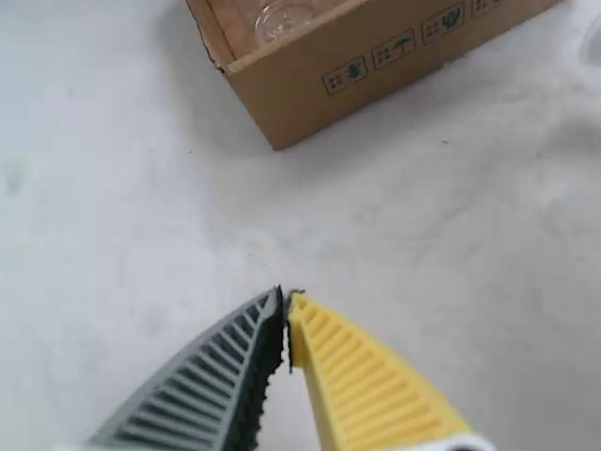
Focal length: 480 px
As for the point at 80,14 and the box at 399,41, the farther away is the point at 80,14.
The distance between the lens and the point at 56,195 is two hundred fifty-five millimetres.
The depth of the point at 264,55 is one hundred seventy-six millimetres.
